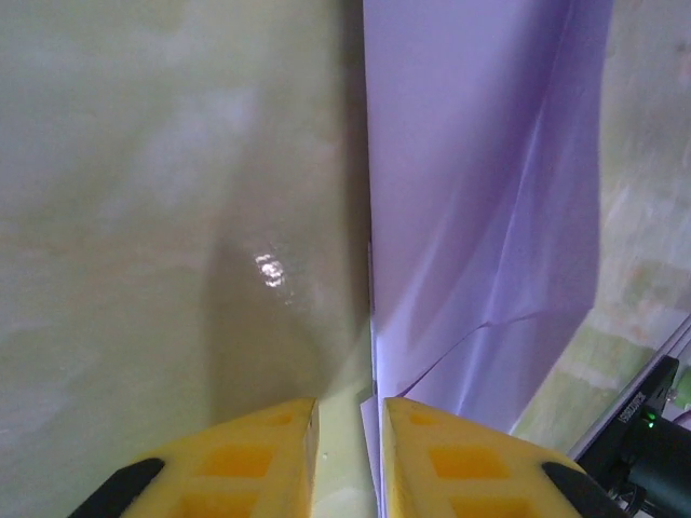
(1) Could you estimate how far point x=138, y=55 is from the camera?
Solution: 2.2 inches
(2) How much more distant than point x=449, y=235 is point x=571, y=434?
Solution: 5.5 inches
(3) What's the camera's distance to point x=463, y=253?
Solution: 4.7 inches
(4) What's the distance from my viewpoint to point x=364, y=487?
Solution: 4.8 inches
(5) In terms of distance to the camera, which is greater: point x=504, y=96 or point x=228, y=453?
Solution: Point x=504, y=96
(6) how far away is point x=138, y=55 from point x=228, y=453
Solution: 2.4 inches
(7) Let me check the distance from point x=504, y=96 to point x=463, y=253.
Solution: 1.7 inches
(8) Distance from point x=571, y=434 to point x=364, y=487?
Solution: 7.4 inches
